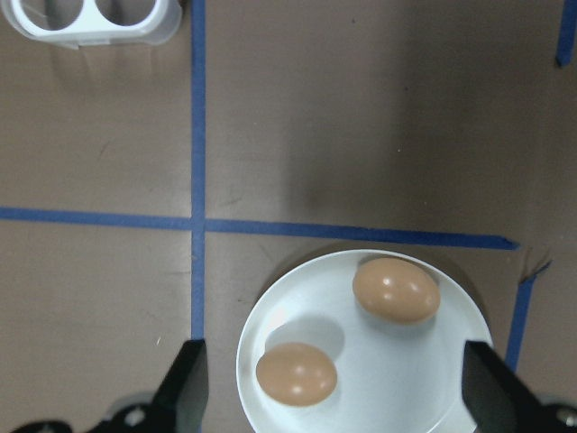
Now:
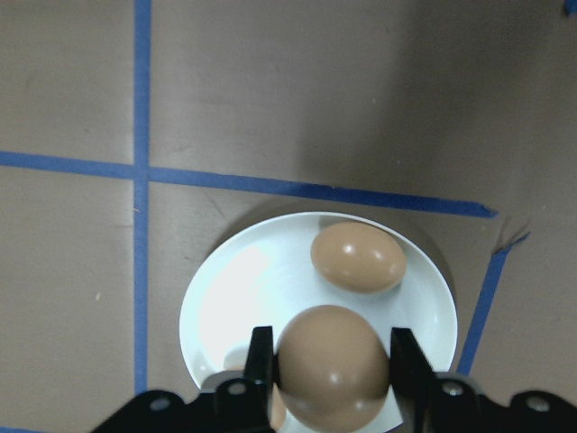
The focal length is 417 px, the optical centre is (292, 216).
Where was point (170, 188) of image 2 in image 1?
[223, 236]
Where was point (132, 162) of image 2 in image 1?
[190, 216]
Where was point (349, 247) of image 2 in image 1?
[387, 280]
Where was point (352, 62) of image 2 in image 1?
[379, 121]
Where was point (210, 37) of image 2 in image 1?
[257, 107]
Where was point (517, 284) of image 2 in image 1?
[546, 310]
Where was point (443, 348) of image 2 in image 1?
hidden
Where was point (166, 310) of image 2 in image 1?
[219, 350]
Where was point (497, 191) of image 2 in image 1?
[517, 224]
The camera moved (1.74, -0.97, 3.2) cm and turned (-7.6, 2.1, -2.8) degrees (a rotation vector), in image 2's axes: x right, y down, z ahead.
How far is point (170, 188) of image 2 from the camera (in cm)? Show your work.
In image 1: (223, 236)
Lens distortion: small
Corrected for the turn = (223, 236) rotated by (7.6, -2.1, 2.8) degrees = (207, 177)
Shift in x = 207 - 170 = 37 px
Pixels from centre = 207 - 292 = -85 px
Depth = (focal length * move right - pixels from centre * move ahead) / shift = (417 * 1.74 - (-85) * 3.2) / 37 = (725.58 - (-272)) / 37 = 997.58 / 37 = 27.0 cm
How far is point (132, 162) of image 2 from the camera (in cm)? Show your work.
In image 1: (190, 216)
Lens distortion: small
Corrected for the turn = (190, 216) rotated by (7.6, -2.1, 2.8) degrees = (174, 155)
Shift in x = 174 - 132 = 42 px
Pixels from centre = 174 - 292 = -118 px
Depth = (focal length * move right - pixels from centre * move ahead) / shift = (417 * 1.74 - (-118) * 3.2) / 42 = (725.58 - (-377.6)) / 42 = 1103.18 / 42 = 26.3 cm
